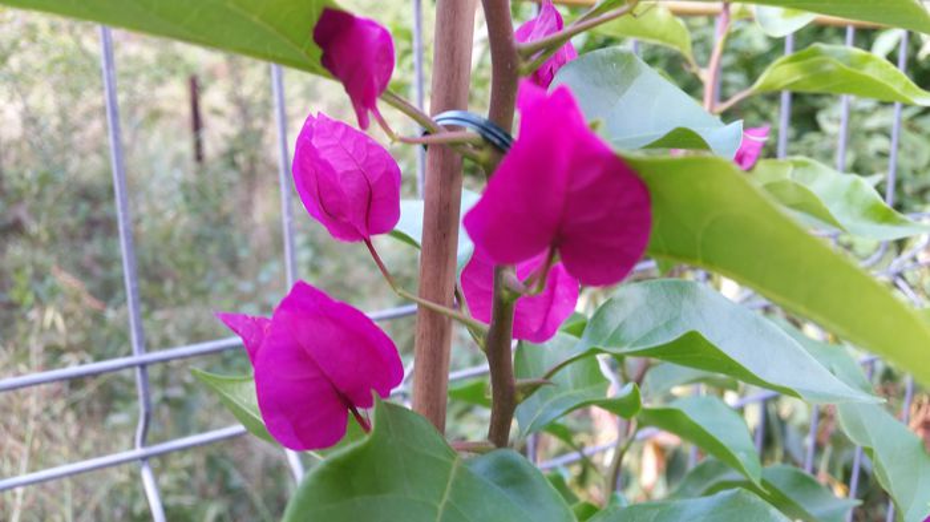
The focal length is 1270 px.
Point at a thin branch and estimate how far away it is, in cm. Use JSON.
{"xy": [501, 363], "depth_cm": 32.7}
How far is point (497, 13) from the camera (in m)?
0.305
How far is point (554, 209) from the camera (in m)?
0.256
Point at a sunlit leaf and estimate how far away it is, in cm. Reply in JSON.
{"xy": [710, 338], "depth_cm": 32.6}
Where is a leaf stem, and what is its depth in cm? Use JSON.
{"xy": [421, 300], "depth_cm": 31.5}
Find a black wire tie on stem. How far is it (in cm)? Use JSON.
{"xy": [477, 126], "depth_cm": 29.5}
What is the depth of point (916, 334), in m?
0.240
